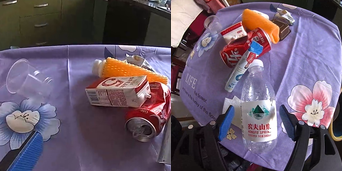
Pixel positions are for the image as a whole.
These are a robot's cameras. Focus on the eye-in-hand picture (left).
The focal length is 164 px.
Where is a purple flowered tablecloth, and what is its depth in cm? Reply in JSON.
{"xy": [100, 153], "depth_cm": 24.6}
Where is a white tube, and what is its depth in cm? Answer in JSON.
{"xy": [169, 134], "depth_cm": 24.4}
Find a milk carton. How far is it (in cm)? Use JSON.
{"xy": [119, 92], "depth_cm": 26.8}
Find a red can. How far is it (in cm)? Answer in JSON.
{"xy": [148, 118], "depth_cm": 24.3}
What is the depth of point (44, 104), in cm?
30.8
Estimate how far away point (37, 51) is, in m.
0.436
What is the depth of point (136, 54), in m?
0.512
